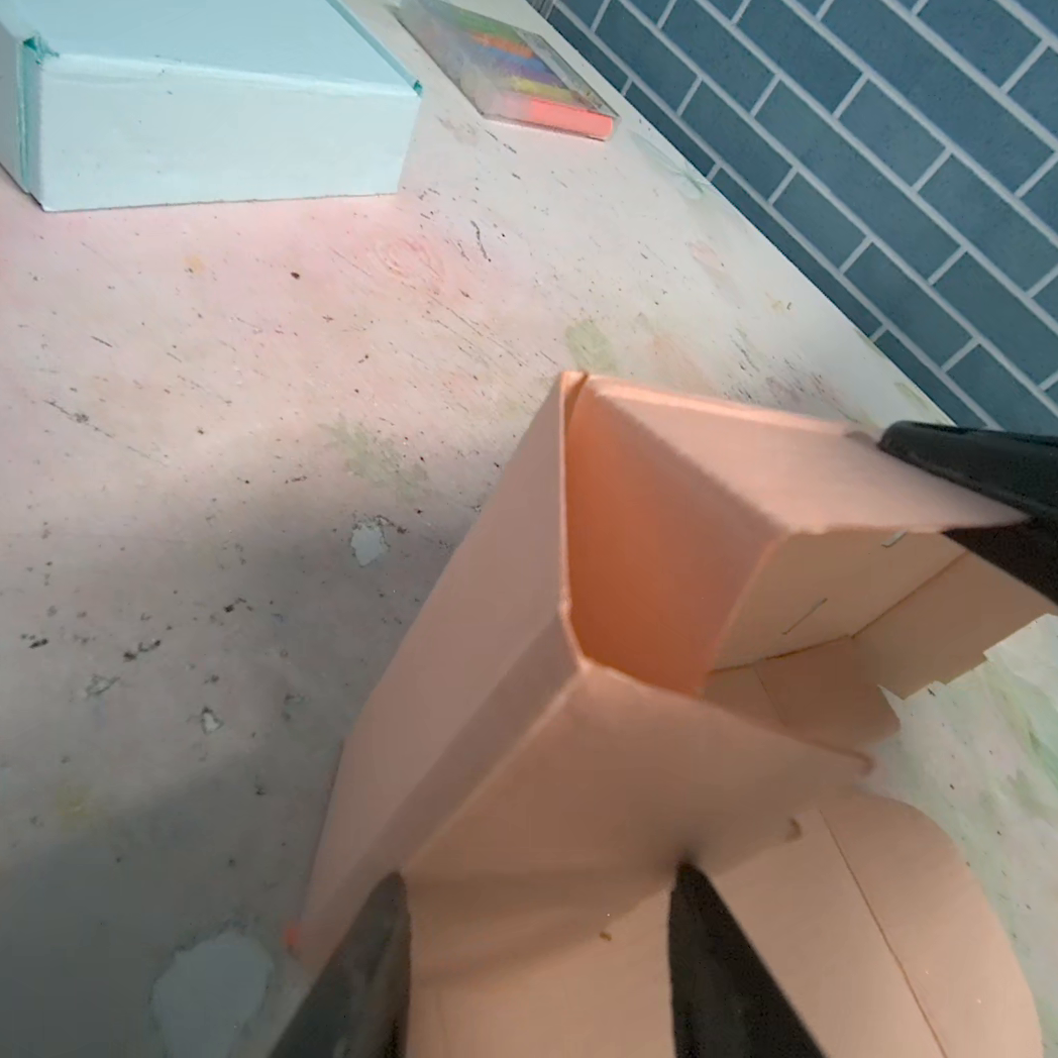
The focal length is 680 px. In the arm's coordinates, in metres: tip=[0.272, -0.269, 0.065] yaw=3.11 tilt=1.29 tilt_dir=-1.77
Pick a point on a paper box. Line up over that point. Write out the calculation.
Paper box: pixel (147, 59)
Spot straight below the gripper: (529, 902)
Offset right in the image ≈ -0.118 m
Offset up in the image ≈ 0.195 m
Image right, in the arm's axes = (cos(yaw), sin(yaw)) = (cos(3.11), sin(3.11)) = (-1.000, 0.032)
Image up, in the arm's axes = (-sin(yaw), cos(yaw)) = (-0.032, -1.000)
Move = offset right × image right + offset up × image up = -0.118 × (-1.000, 0.032) + 0.195 × (-0.032, -1.000) = (0.112, -0.199) m
Goal = tip + move = (0.272, -0.269) + (0.112, -0.199) = (0.384, -0.468) m
Distance to move = √(0.112² + (-0.199)²) = 0.228 m
Lined up before moving (within 0.02 m)? 0.228 ≥ 0.02, so no
